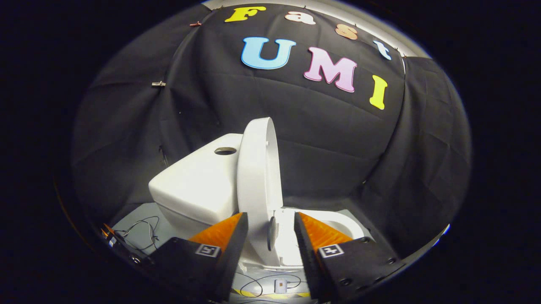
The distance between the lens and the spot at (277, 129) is 33.8 in.
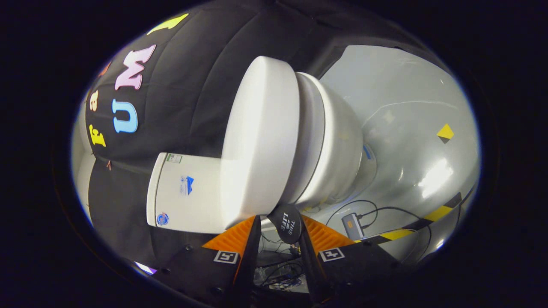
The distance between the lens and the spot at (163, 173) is 15.2 in.
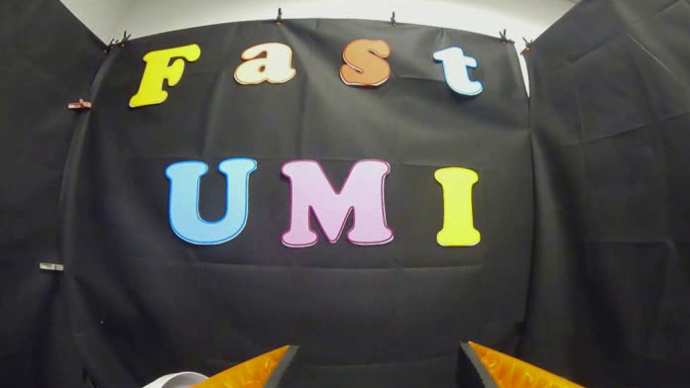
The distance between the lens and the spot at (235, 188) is 40.5 in.
